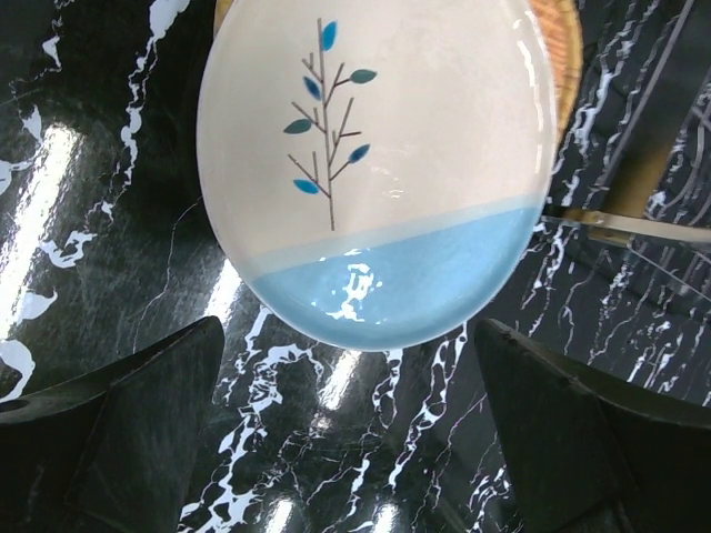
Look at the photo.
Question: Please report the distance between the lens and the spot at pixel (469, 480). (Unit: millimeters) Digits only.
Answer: 393

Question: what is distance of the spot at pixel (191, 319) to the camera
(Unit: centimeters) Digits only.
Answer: 24.6

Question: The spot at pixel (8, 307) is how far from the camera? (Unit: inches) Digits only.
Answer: 8.1

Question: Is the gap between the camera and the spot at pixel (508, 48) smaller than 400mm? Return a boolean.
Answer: true

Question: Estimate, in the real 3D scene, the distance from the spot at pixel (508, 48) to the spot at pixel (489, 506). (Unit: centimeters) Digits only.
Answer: 40.0

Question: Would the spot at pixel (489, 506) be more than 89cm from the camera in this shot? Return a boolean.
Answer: false

